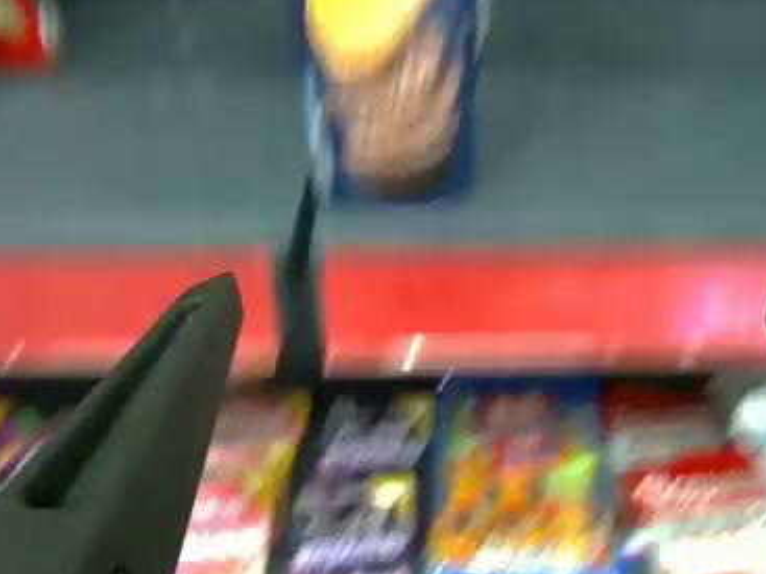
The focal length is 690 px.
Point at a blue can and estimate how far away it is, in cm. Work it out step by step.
Location: (393, 69)
Endpoints: (305, 70), (474, 70)
Size in pixels = 474 - 305 = 169 px
Real size ≈ 5.7 cm
Distance = focal length × real size / size in pixels = 690 × 5.7 / 169 = 23.3 cm
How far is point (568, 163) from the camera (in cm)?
27.9
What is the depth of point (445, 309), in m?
0.25
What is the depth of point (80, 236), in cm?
25.3
